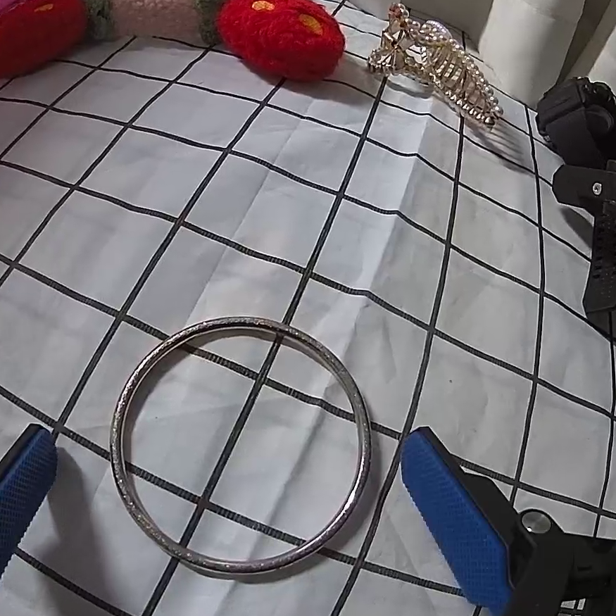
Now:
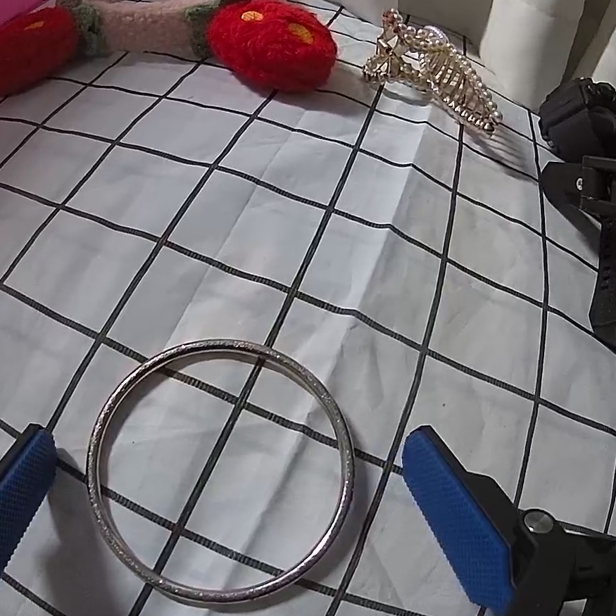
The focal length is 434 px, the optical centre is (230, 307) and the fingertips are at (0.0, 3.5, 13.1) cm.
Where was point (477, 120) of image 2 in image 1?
[478, 113]
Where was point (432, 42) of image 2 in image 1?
[436, 37]
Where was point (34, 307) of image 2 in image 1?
[51, 285]
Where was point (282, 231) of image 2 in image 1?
[295, 214]
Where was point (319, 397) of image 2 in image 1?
[335, 373]
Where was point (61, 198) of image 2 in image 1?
[75, 178]
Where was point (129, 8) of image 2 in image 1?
out of view
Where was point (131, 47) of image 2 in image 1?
[139, 32]
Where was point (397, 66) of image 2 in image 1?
[402, 59]
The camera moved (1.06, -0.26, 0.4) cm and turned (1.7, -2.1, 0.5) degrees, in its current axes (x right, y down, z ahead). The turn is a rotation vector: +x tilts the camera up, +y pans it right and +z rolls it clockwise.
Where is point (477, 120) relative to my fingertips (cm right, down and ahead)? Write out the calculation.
Same point in image 1: (478, 113)
Lens distortion: too large to triangulate
Depth by eye: about 16.7 cm
Right of the camera: about 11.7 cm
Down from the camera: about -8.9 cm
Offset = (right, down, depth) - fingertips = (11.7, -8.9, 16.7) - (0.0, 3.5, 13.1) = (11.7, -12.4, 3.6) cm
Between the fingers? no
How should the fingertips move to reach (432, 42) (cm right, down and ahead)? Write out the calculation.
Same point in image 1: (436, 37)
Lens distortion: too large to triangulate
Depth by eye: about 17.2 cm
Right of the camera: about 10.2 cm
Down from the camera: about -13.4 cm
Offset = (right, down, depth) - fingertips = (10.2, -13.4, 17.2) - (0.0, 3.5, 13.1) = (10.2, -16.9, 4.1) cm
Between the fingers? no
